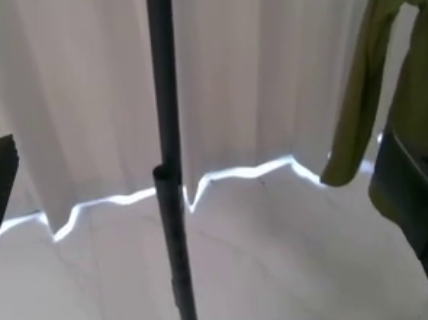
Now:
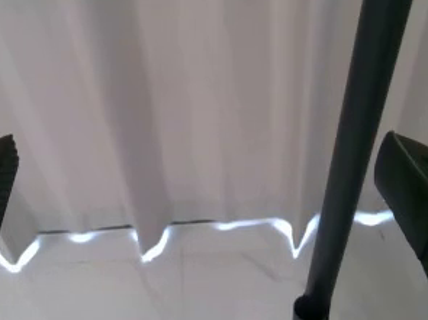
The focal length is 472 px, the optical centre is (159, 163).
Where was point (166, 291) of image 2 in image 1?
[80, 262]
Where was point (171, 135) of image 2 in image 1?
[65, 116]
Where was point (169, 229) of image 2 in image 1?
[76, 208]
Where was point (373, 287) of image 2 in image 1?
[259, 227]
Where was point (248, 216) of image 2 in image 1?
[146, 185]
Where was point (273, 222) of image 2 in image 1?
hidden
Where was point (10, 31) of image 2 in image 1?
out of view
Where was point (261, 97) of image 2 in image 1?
[140, 72]
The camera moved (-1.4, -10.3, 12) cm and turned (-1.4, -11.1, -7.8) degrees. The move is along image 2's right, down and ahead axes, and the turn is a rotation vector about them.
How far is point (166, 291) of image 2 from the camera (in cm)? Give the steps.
Match in image 1: (80, 262)
Lens distortion: small
Corrected for the turn = (80, 262) rotated by (1.4, 11.1, 7.8) degrees = (160, 243)
Disparity in y = 243 - 291 = -48 px
Pixels from centre = 243 - 163 = 80 px
Depth = (focal length * move down - pixels from centre * move ahead) / disparity = (472 * (-10.3) - 80 * 12) / (-48) = (-4861.6 - 960) / (-48) = -5821.6 / (-48) = 121.3 cm
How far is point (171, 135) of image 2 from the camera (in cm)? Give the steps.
Match in image 1: (65, 116)
Lens distortion: small
Corrected for the turn = (65, 116) rotated by (1.4, 11.1, 7.8) degrees = (165, 99)
Disparity in y = 99 - 135 = -36 px
Pixels from centre = 99 - 163 = -64 px
Depth = (focal length * move down - pixels from centre * move ahead) / disparity = (472 * (-10.3) - (-64) * 12) / (-36) = (-4861.6 - (-768)) / (-36) = -4093.6 / (-36) = 113.7 cm
